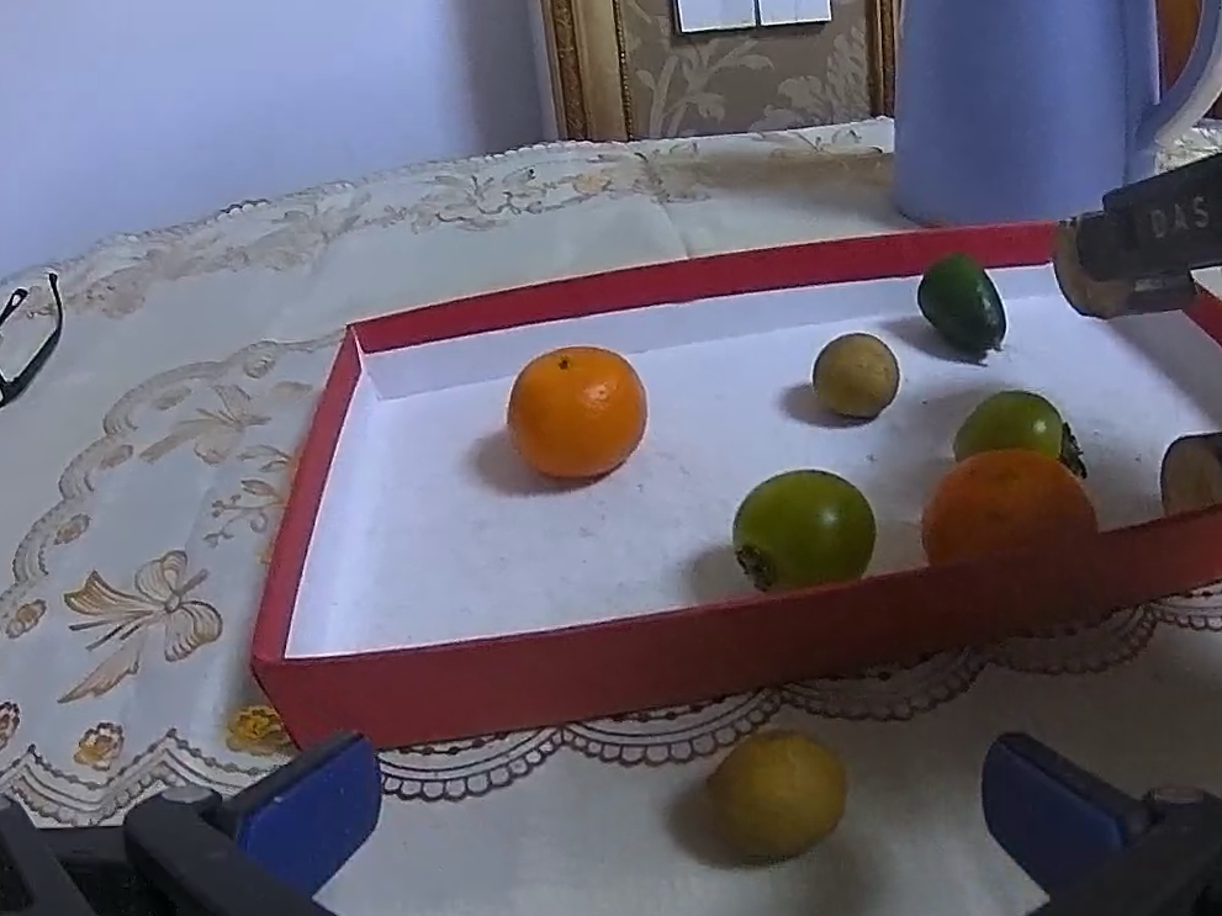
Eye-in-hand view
Prompt: In the real world, how wide is the yellow fruit at x=778, y=798? (Unit: mm)
Response: roughly 28 mm

Prompt: For a two-finger grasp, how wide is the yellowish round fruit at x=855, y=375? (Unit: mm)
Response: roughly 31 mm

Prompt: hey which is further back, the red tray at x=661, y=677 or the yellowish round fruit at x=855, y=375
Response: the yellowish round fruit

Prompt: I need the actual distance from the dark green fruit at x=959, y=301 to the red tray at x=661, y=677, not the on-screen one. (Unit: mm)
Response: roughly 204 mm

